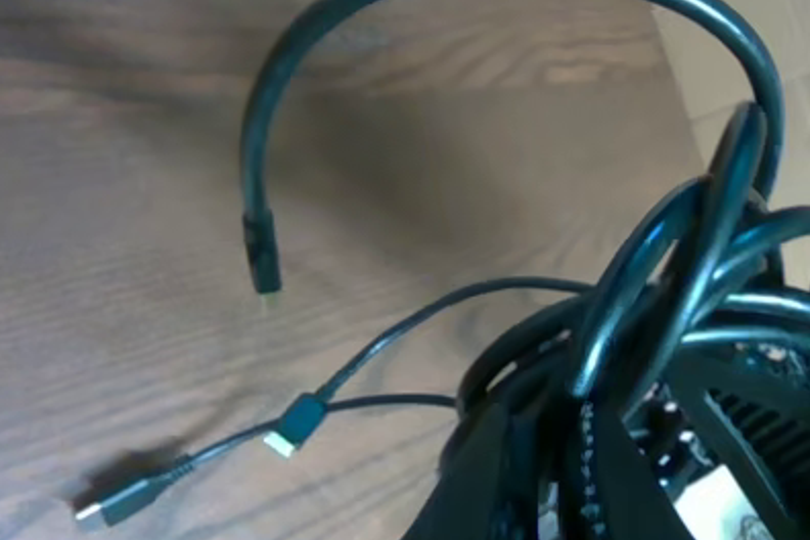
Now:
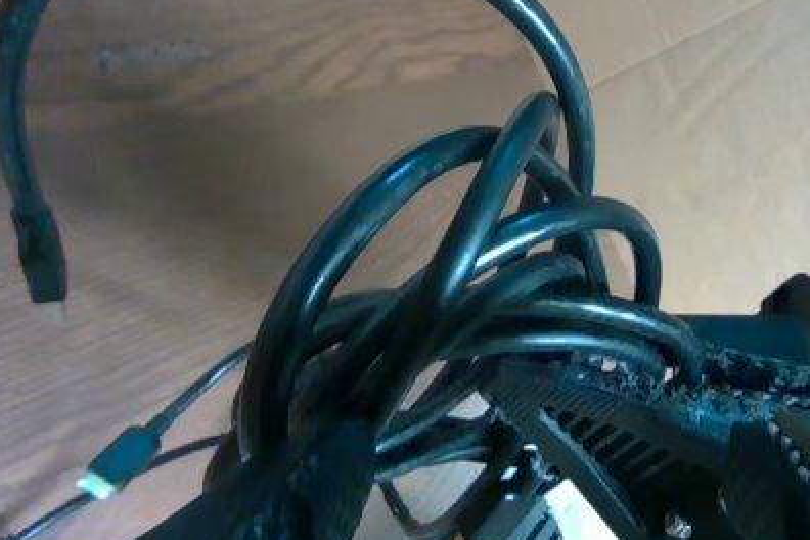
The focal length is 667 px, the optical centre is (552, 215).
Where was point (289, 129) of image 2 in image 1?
[447, 118]
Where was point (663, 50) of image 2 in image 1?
[808, 72]
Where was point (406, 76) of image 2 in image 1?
[553, 79]
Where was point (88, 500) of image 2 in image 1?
[255, 427]
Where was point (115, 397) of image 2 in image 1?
[284, 341]
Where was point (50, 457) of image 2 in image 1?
[229, 383]
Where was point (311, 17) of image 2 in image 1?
[474, 16]
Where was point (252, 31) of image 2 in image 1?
[423, 25]
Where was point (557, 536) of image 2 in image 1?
out of view
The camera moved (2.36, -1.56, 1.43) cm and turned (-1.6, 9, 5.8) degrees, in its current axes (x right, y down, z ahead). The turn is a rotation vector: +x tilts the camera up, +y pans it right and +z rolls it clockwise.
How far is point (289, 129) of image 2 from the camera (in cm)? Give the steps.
In image 1: (447, 118)
Lens distortion: small
With the camera's turn undone = (447, 118) rotated by (1.6, -9, -5.8) degrees = (325, 112)
Disparity in x = 325 - 289 = 36 px
Pixels from centre = 325 - 552 = -227 px
Depth = (focal length * move right - pixels from centre * move ahead) / disparity = (667 * 2.36 - (-227) * 1.43) / 36 = (1574.12 - (-324.61)) / 36 = 1898.73 / 36 = 52.7 cm
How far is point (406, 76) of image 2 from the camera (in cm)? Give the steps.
In image 1: (553, 79)
Lens distortion: small
With the camera's turn undone = (553, 79) rotated by (1.6, -9, -5.8) degrees = (432, 63)
Disparity in x = 432 - 406 = 26 px
Pixels from centre = 432 - 552 = -120 px
Depth = (focal length * move right - pixels from centre * move ahead) / disparity = (667 * 2.36 - (-120) * 1.43) / 26 = (1574.12 - (-171.6)) / 26 = 1745.72 / 26 = 67.1 cm
